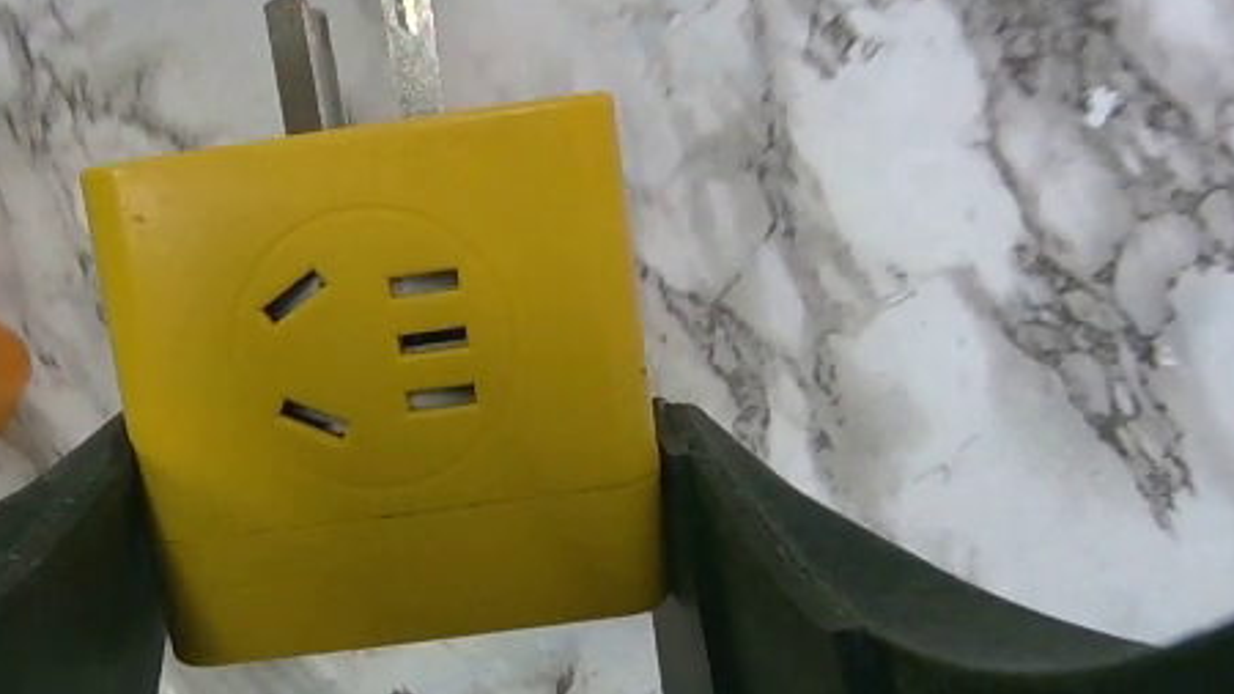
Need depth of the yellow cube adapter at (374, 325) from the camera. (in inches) 4.5 in
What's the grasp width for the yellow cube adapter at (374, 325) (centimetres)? 5.7 cm
